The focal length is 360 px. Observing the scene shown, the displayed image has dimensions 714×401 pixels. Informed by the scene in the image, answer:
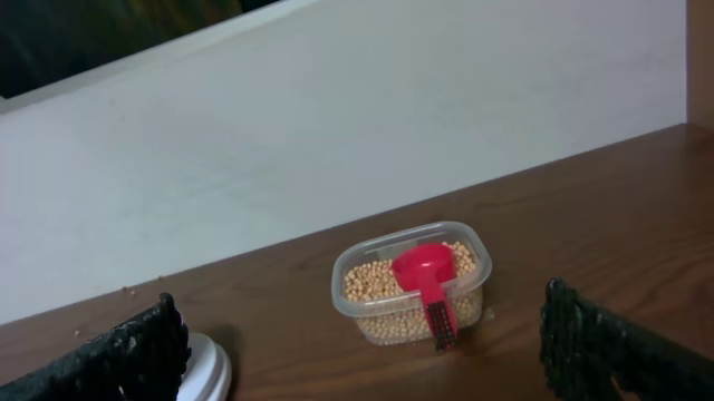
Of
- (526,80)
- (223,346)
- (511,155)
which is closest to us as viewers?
(223,346)

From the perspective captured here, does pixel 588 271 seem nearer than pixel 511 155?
Yes

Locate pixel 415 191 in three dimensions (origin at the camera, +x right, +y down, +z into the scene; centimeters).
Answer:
(10.9, -1.3, 63.6)

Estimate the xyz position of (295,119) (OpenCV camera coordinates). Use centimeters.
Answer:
(-9.3, -12.6, 57.8)

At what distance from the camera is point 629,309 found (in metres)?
0.323

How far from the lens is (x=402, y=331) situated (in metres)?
0.352

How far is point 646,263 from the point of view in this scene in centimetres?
36.4

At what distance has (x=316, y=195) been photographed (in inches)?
24.86

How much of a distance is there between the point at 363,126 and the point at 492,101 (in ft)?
0.694

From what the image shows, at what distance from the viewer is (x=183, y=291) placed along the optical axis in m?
0.618

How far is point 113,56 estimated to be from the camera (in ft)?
2.127

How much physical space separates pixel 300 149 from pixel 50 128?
397 millimetres

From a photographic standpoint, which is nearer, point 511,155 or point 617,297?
point 617,297

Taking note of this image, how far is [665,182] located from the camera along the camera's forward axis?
47.3 centimetres

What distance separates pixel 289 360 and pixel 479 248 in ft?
0.777

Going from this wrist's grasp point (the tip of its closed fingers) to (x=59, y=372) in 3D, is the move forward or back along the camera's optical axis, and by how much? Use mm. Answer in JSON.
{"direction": "back", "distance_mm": 30}

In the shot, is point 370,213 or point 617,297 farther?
point 370,213

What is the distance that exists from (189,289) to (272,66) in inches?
15.58

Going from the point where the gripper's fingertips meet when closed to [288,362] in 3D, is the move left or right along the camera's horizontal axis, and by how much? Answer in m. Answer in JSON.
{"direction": "left", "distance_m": 0.071}

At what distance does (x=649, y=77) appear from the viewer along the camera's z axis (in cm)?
57.5

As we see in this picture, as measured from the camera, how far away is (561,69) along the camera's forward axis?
1.853 feet

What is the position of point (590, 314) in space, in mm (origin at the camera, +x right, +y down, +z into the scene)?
(49, 24, 74)

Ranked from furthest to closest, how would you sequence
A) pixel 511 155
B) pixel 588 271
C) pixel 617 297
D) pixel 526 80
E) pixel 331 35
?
1. pixel 511 155
2. pixel 526 80
3. pixel 331 35
4. pixel 588 271
5. pixel 617 297

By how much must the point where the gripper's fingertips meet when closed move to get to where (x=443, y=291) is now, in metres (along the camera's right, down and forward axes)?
(0.079, 0.046, 0.221)

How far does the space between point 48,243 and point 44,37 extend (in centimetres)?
36.7

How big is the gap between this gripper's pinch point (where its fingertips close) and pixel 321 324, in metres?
0.361

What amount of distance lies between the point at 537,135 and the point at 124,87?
665mm
